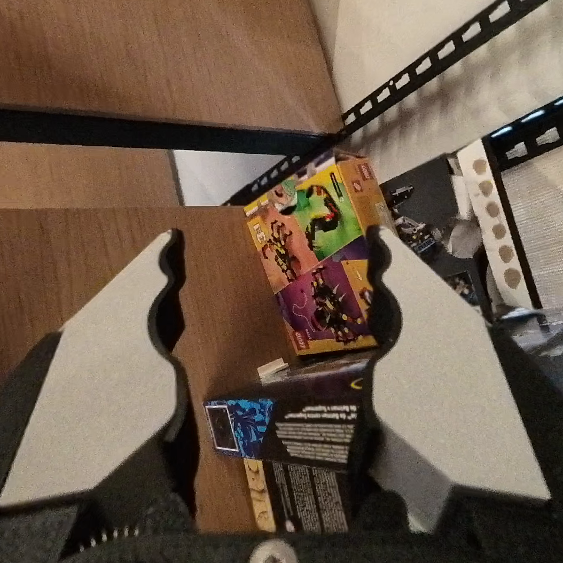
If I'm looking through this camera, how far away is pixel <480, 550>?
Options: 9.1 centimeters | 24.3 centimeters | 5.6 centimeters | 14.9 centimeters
5.6 centimeters

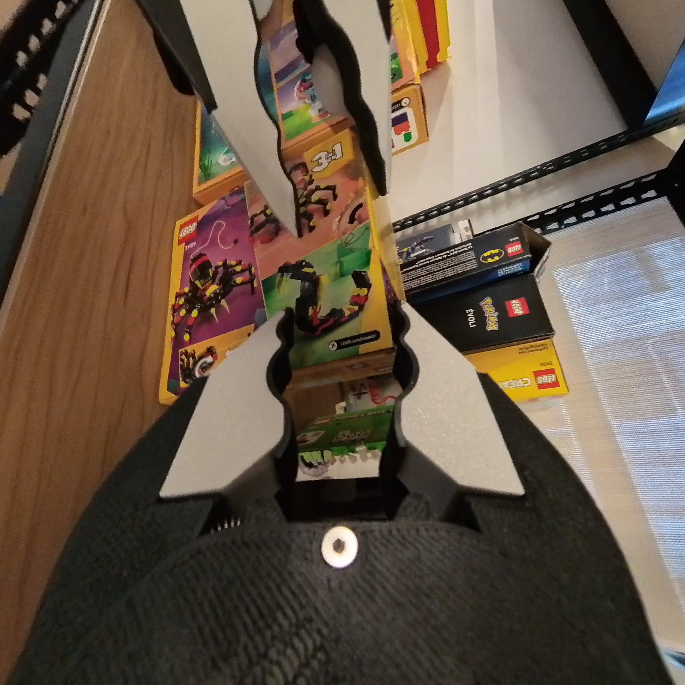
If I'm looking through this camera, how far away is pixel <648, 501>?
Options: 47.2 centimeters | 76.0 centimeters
47.2 centimeters

